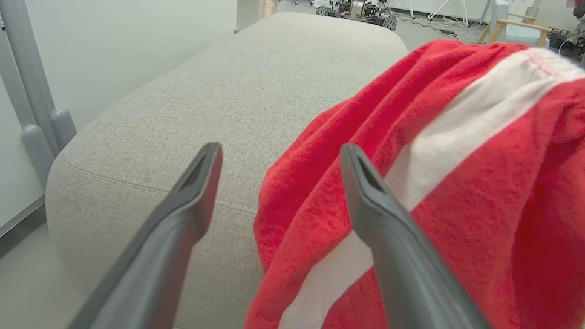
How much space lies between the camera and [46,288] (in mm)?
511

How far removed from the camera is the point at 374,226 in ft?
0.266

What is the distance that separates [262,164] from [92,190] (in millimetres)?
193

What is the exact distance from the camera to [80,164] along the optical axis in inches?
12.82

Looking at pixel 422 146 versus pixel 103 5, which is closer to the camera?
pixel 422 146

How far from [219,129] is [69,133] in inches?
17.78

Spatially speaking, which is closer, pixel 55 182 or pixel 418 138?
pixel 418 138

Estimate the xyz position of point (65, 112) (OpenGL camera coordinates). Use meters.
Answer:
(-0.473, 0.106, -0.568)

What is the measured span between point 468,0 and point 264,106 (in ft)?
11.708

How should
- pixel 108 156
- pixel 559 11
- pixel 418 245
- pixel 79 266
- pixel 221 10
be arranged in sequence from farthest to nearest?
pixel 559 11 > pixel 221 10 > pixel 79 266 > pixel 108 156 > pixel 418 245

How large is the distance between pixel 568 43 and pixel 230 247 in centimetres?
298.2

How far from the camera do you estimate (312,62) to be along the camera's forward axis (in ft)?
1.893

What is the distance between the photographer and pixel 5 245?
1.828 ft

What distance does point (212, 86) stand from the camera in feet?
1.475

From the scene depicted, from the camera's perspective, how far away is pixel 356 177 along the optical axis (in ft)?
0.296

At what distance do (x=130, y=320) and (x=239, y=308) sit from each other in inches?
11.87

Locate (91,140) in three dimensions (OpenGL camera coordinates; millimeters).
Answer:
(-247, 29, -344)

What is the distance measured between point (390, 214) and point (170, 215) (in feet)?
0.187

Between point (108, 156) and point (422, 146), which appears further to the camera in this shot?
point (108, 156)

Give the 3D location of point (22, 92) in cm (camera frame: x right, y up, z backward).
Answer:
(-49.1, 12.9, -48.1)

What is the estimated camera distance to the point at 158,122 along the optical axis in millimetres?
364

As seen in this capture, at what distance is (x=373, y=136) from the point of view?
0.133m

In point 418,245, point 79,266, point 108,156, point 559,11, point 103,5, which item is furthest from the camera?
point 559,11
